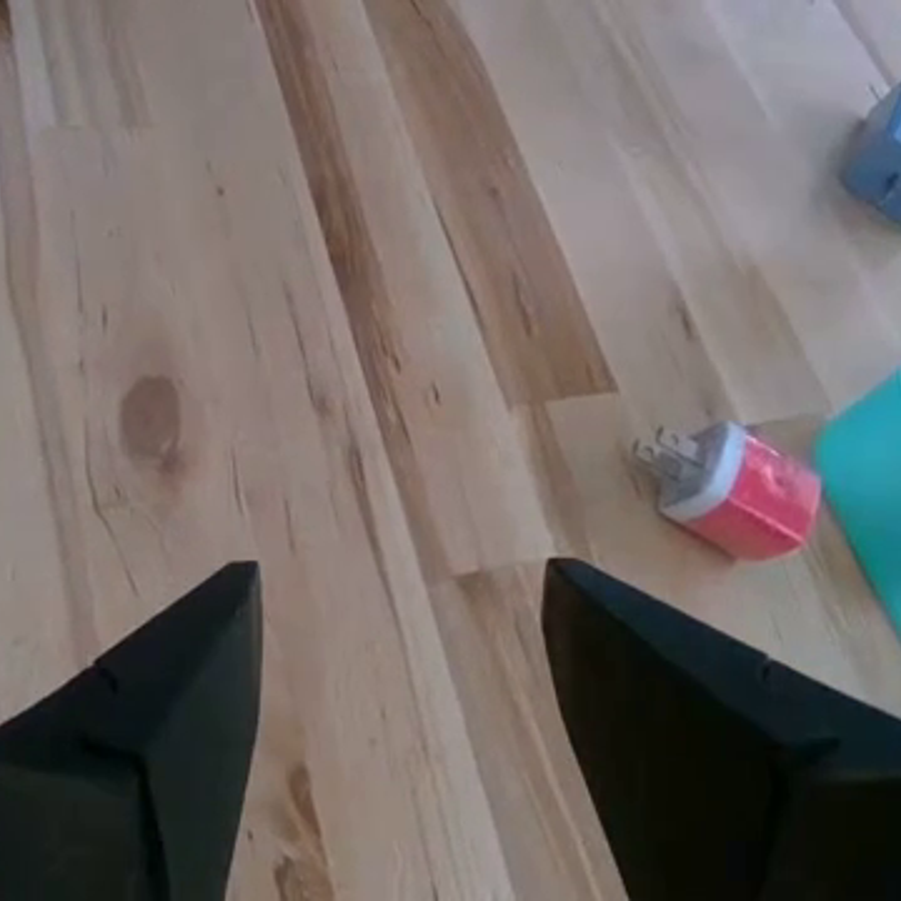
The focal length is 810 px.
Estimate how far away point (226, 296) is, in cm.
24.9
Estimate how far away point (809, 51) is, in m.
0.388
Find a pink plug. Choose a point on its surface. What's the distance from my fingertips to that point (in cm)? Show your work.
Where the fingertips would meet: at (421, 588), depth ≈ 10.9 cm
Pink plug: at (739, 491), depth ≈ 23.3 cm
Ahead = object depth − fingertip depth = 23.3 − 10.9 = 12.4 cm
Right of the fingertips ≈ 10.4 cm
Down from the fingertips ≈ -0.6 cm
Total distance = √(ahead² + right² + down²) = √(12.4² + 10.4² + (-0.6)²) = 16.2 cm
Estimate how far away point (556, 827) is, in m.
0.209
